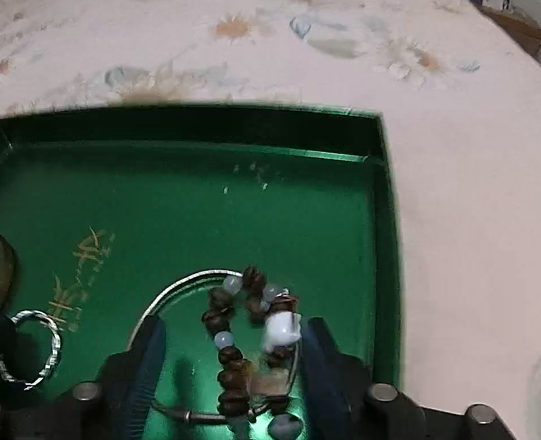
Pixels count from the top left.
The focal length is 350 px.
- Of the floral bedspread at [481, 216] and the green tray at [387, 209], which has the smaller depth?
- The green tray.
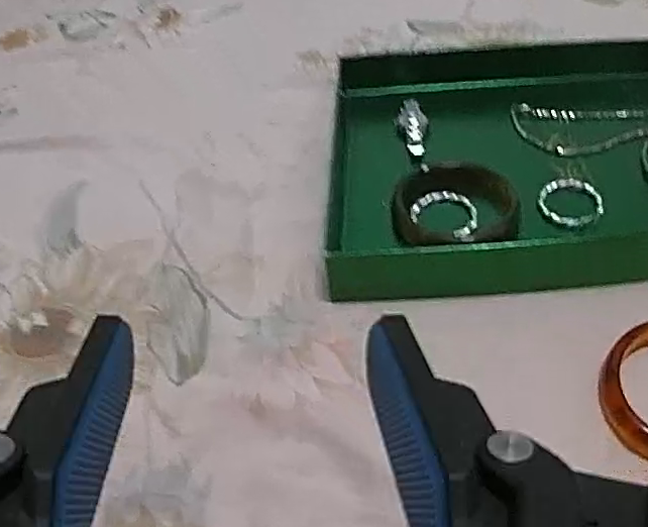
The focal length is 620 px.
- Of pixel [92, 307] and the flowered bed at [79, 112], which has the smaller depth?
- Pixel [92, 307].
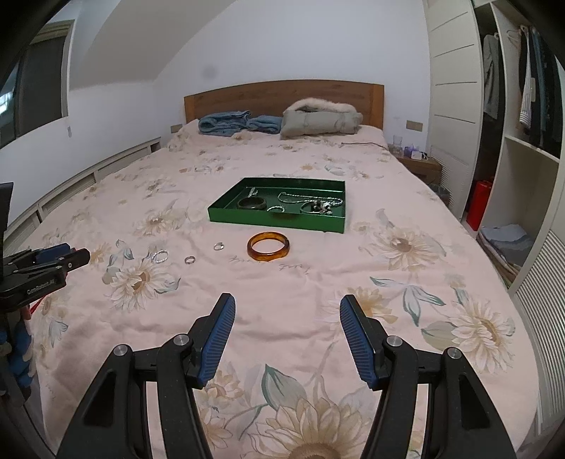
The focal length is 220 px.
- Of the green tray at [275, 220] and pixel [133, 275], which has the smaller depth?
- Pixel [133, 275].
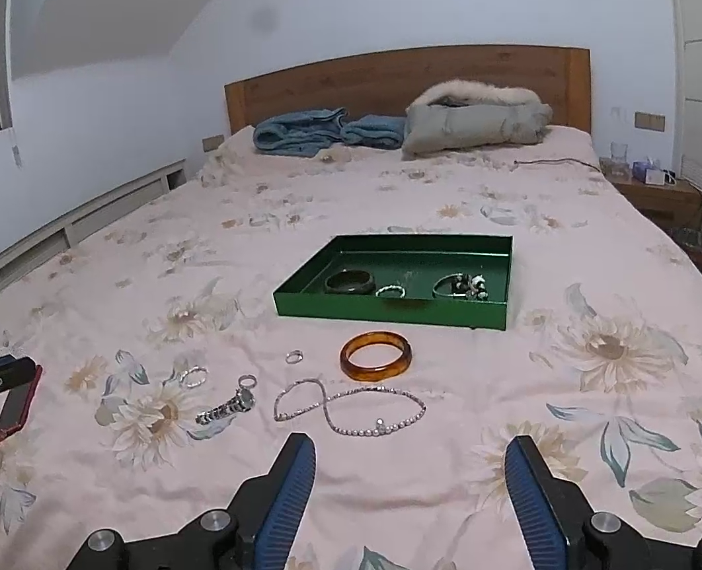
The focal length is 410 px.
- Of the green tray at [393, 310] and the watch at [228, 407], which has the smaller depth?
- The watch.
